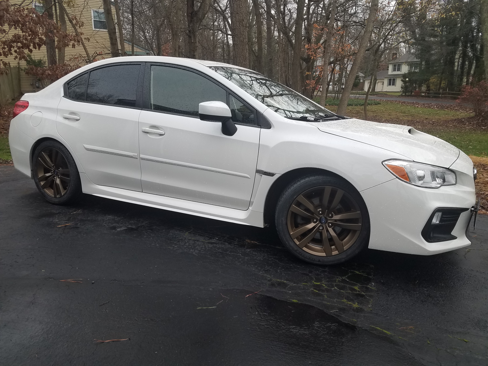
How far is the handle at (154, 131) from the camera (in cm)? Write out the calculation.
Edges: (141, 129), (164, 133)
Real span ≈ 19.0 cm
Apparent span = √((164 - 141)² + (133 - 129)²) = 23 px
Focal length ≈ 370 px
Distance from the camera = focal length × real span / apparent span = 370 × 19.0 / 23 = 305.7 cm
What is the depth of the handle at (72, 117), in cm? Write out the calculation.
Edges: (62, 116), (80, 118)
Real span ≈ 16.1 cm
Apparent span = √((80 - 62)² + (118 - 116)²) = 18 px
Distance from the camera = focal length × real span / apparent span = 370 × 16.1 / 18 = 330.9 cm
